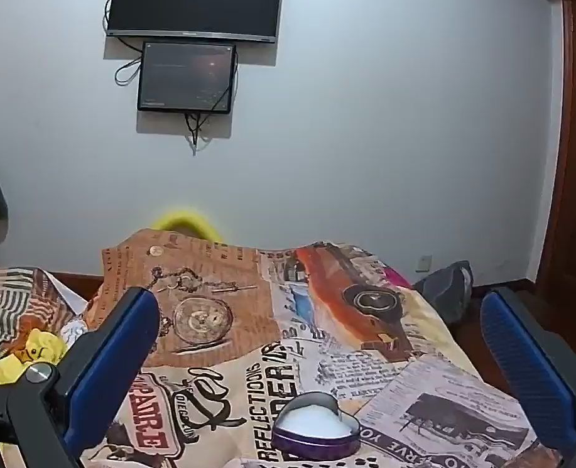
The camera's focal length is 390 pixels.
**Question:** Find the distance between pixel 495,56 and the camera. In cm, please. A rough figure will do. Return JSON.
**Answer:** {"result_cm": 169}

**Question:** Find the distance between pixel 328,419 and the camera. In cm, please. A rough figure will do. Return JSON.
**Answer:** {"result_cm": 44}

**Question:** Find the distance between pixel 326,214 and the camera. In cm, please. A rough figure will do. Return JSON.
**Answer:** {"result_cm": 177}

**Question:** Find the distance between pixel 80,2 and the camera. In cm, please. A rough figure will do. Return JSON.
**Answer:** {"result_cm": 129}

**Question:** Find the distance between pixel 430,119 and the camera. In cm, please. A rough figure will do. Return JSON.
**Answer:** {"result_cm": 173}

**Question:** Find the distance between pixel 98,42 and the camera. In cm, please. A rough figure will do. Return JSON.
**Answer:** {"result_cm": 136}

